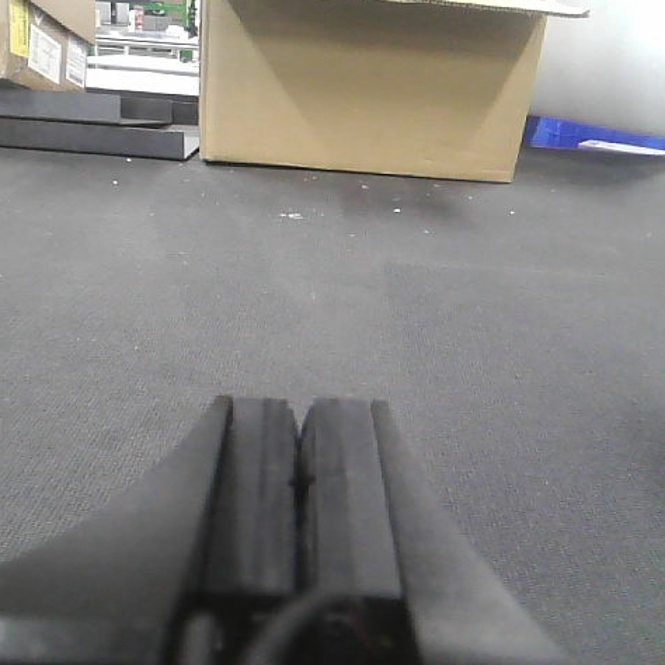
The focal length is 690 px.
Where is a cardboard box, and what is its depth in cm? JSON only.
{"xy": [383, 82], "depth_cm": 92.0}
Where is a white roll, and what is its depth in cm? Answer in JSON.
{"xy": [646, 68], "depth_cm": 102.1}
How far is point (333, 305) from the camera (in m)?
0.53
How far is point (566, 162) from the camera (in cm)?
115.5
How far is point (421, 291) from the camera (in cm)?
57.2
